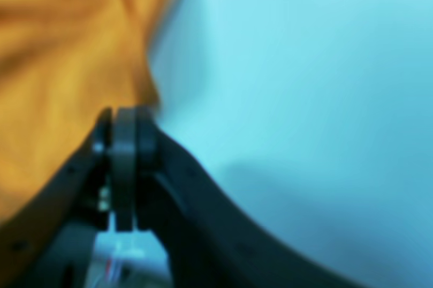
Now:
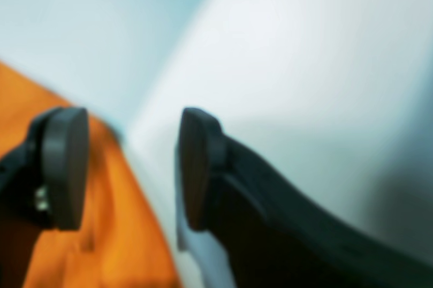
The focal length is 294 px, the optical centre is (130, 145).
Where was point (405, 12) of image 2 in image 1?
out of view
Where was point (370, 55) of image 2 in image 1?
out of view
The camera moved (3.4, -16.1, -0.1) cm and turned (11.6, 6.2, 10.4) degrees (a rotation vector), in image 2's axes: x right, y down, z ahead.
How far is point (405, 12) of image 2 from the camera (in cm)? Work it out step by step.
In image 1: out of view, so can't triangulate
Depth by eye: about 12.5 cm
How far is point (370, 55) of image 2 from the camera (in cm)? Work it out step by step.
In image 1: out of view, so can't triangulate
Depth by eye: about 12.8 cm
